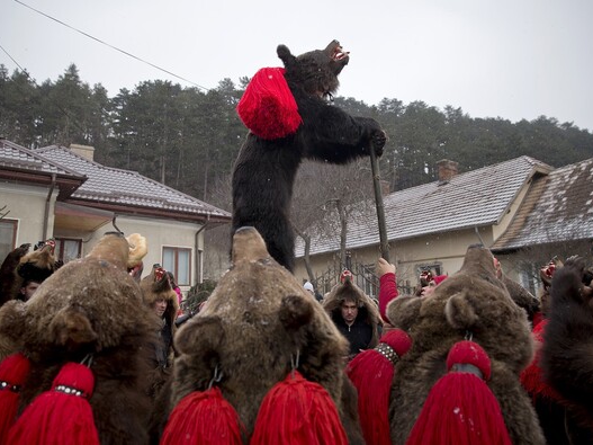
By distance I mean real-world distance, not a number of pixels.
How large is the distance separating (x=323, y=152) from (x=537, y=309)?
2040mm

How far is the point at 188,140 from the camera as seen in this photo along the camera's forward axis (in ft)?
111

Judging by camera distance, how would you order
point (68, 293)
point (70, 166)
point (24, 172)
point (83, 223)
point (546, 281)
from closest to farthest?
point (68, 293), point (546, 281), point (24, 172), point (83, 223), point (70, 166)

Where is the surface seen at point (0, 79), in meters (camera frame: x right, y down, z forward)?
(-21.67, -10.47, 33.70)

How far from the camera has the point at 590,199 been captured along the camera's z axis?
17.4 metres

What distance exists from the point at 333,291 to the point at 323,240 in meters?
20.9

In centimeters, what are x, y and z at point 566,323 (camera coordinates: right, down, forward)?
(125, 47, 214)

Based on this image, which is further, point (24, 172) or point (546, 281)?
point (24, 172)

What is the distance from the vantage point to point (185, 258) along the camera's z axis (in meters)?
17.7

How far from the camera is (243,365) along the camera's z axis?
176 cm

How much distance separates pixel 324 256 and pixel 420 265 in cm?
602

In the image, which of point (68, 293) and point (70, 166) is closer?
point (68, 293)

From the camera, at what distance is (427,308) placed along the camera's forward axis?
2219mm

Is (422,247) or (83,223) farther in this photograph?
(422,247)

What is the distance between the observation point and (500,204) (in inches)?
722

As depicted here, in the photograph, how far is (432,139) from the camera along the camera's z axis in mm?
36603

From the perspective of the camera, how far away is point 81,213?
562 inches

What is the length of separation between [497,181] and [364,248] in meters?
6.72

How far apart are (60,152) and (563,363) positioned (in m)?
21.7

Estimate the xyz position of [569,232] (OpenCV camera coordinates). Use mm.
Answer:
(9186, 340, 15534)

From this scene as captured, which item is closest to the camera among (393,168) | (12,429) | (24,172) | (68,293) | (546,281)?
(12,429)

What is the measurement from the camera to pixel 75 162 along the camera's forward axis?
64.2ft

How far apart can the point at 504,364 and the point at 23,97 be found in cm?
3751
